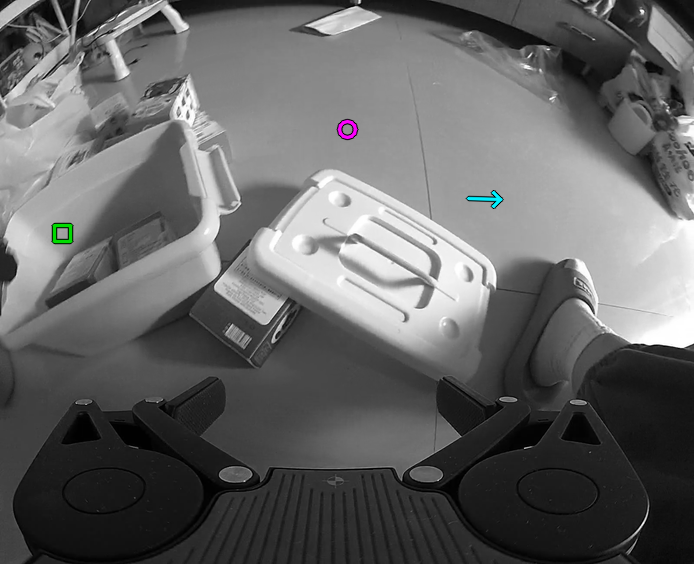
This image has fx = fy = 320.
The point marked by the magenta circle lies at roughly fifty centimetres from the camera.
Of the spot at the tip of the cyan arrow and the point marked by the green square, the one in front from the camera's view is the point marked by the green square.
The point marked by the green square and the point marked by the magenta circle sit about forty-seven centimetres from each other.
